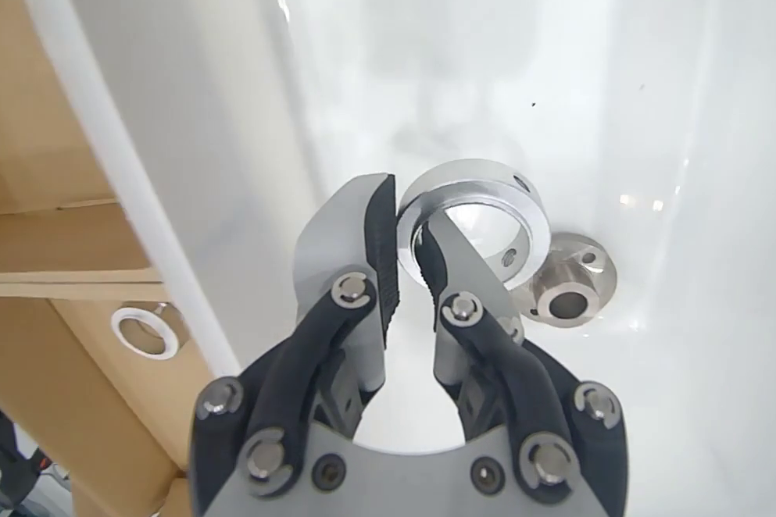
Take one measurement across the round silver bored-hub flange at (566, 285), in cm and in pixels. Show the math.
Real span ≈ 4.8 cm
Endpoints: (541, 321), (598, 243)
Span in pixels = √((598 − 541)² + (321 − 243)²) = 97 px
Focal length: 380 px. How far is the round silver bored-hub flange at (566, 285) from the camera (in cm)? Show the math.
Distance from the camera = focal length × real span / span in pixels = 380 × 4.8 / 97 = 18.8 cm
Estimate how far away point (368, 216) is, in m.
0.11
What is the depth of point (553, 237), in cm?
18.8
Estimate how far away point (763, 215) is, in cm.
17.1
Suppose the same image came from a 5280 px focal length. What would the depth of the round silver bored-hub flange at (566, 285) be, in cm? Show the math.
Distance from the camera = focal length × real span / span in pixels = 5280 × 4.8 / 97 = 261.3 cm
